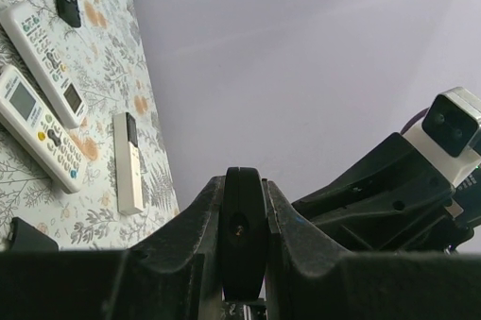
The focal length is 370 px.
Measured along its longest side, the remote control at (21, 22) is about 13 centimeters.
